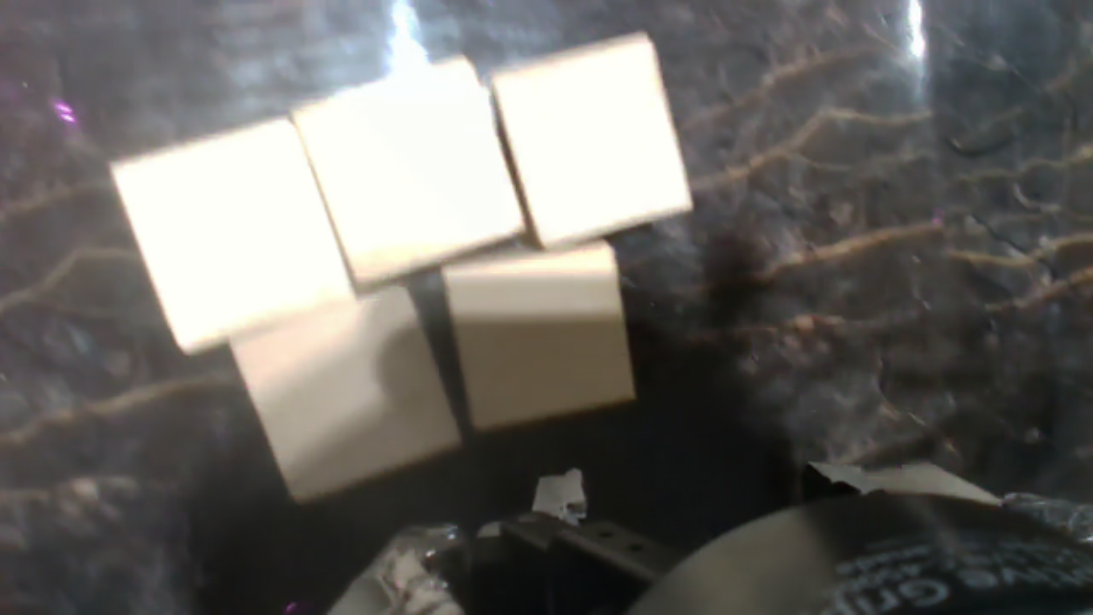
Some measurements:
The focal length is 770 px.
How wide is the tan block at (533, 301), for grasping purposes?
Probably around 0.049 metres.
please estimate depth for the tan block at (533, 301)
The depth is 0.224 metres.
